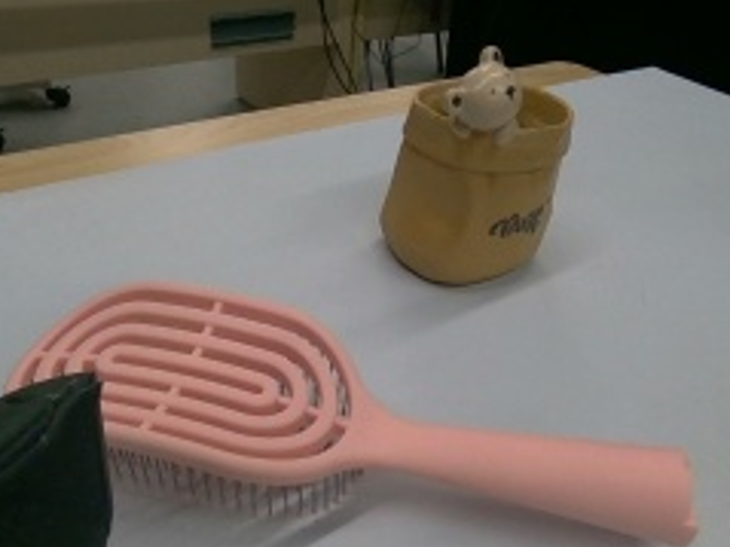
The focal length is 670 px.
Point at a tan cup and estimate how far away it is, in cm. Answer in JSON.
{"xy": [471, 187], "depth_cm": 29.4}
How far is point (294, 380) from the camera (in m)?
0.220
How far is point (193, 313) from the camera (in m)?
0.231
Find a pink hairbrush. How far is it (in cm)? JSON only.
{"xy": [236, 404], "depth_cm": 21.0}
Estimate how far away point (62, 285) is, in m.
0.300
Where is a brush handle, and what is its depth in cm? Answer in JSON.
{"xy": [615, 484], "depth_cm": 20.0}
